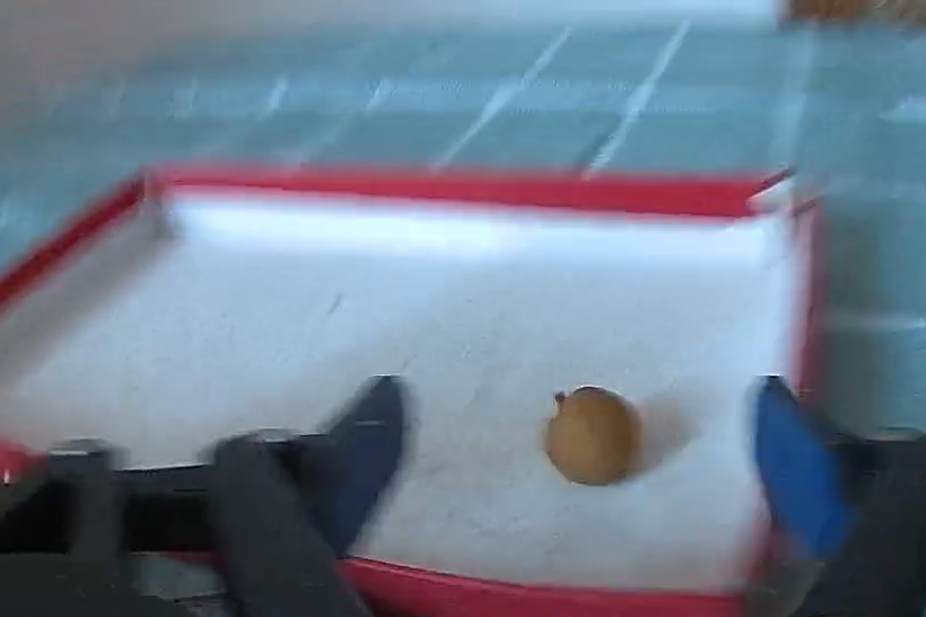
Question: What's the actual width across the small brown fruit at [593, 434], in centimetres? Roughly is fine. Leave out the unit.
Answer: 3

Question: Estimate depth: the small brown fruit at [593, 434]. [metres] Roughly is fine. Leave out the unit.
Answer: 0.22

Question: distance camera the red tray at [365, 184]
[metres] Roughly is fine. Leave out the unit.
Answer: 0.36

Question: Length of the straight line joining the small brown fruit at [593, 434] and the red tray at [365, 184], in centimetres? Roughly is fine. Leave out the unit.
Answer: 19

